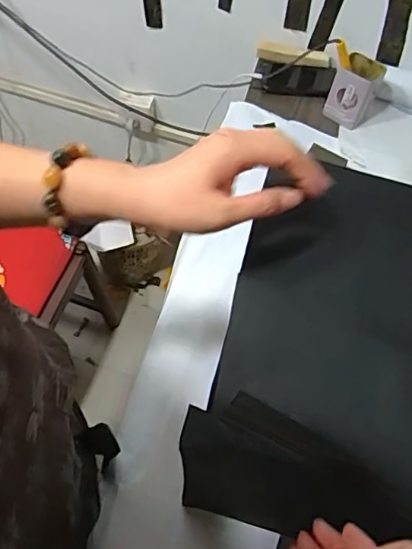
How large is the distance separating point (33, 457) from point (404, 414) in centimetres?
28.7

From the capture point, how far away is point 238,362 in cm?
43.1

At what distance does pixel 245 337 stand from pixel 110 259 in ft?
3.87

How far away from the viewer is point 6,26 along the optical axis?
131.5 cm

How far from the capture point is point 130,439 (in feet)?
2.27

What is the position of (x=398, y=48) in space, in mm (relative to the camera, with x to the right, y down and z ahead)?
(370, -437, 1023)

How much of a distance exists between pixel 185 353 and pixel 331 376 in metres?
0.35

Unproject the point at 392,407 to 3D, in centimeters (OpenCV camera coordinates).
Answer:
(15.1, 10.6, 44.3)

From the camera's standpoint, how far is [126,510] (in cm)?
65.4

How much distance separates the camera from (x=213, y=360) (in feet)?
2.52

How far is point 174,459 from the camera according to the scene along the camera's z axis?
2.233ft

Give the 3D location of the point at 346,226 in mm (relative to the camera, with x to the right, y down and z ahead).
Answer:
(129, -46, 497)

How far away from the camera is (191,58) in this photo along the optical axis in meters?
1.18

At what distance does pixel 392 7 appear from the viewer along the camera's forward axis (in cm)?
96.4

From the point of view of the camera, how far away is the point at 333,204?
50.1 cm
